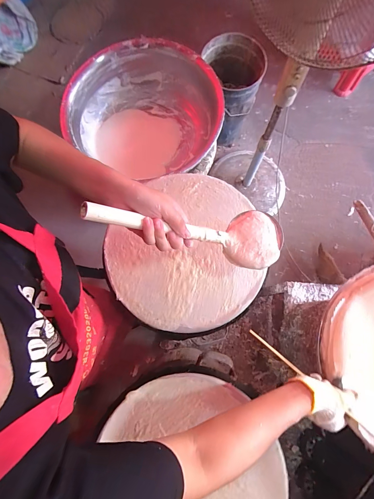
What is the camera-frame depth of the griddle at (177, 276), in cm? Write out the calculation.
Edge pixels: (105, 269), (267, 269)
Real size parallel to the image plane ≈ 37.5 cm
Apparent size = 267 − 105 = 162 px
Focal length ≈ 260 px
Depth = focal length × real size / apparent size = 260 × 37.5 / 162 = 60.2 cm
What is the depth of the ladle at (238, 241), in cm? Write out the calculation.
Edge pixels: (82, 203), (280, 252)
Real size parallel to the image plane ≈ 29.6 cm
Apparent size = √((280 − 82)² + (252 − 203)²) = 204 px
Depth = focal length × real size / apparent size = 260 × 29.6 / 204 = 37.7 cm
